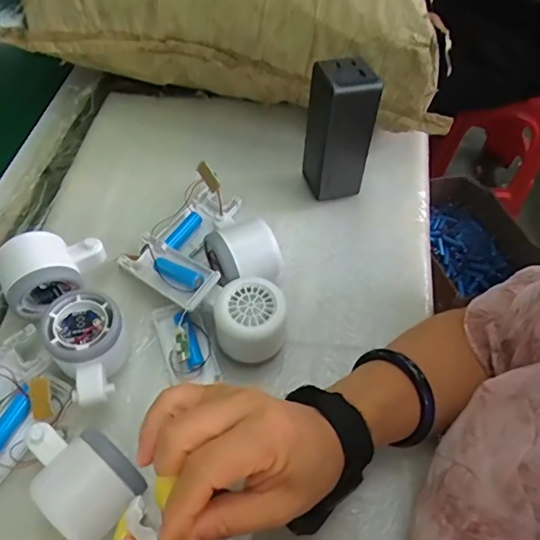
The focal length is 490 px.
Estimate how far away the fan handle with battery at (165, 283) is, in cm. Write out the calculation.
Endpoints: (120, 255), (197, 306)
Actual size ≈ 7.9 cm
Apparent size = √((197 - 120)² + (306 - 255)²) = 92 px
Distance from the camera = focal length · actual size / apparent size = 490 · 7.9 / 92 = 42.1 cm
